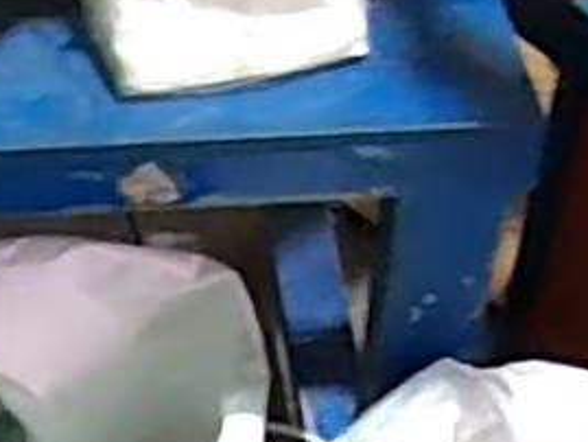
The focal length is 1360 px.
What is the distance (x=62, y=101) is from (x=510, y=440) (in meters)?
0.297

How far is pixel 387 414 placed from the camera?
72.3cm

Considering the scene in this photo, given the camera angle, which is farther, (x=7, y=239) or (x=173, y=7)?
(x=7, y=239)

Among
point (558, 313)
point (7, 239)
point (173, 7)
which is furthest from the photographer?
point (558, 313)

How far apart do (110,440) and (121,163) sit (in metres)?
0.368

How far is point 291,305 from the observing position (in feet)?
3.805

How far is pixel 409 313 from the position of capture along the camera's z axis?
0.721 m

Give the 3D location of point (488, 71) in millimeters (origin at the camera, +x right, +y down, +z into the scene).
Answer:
(92, -71, 635)

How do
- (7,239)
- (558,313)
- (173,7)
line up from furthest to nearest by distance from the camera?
(558,313) → (7,239) → (173,7)

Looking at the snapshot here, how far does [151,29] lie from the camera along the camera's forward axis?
23.52 inches

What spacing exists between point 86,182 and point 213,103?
0.220ft

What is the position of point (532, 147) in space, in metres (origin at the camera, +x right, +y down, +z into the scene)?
(0.111, -0.034, 0.628)

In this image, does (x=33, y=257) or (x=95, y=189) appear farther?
(x=33, y=257)

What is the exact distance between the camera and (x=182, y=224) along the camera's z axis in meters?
1.498

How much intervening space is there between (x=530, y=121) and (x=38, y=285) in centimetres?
27.9

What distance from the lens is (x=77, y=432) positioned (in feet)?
2.870

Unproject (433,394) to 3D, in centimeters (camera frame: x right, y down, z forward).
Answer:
(7.3, 9.0, 71.1)

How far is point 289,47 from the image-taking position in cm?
61.4

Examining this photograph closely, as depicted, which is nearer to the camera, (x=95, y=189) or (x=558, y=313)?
(x=95, y=189)

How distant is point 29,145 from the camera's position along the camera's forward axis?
23.41 inches

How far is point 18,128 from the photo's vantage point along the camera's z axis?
599mm

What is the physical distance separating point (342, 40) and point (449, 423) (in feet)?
0.672

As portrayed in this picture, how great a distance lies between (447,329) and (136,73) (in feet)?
0.783
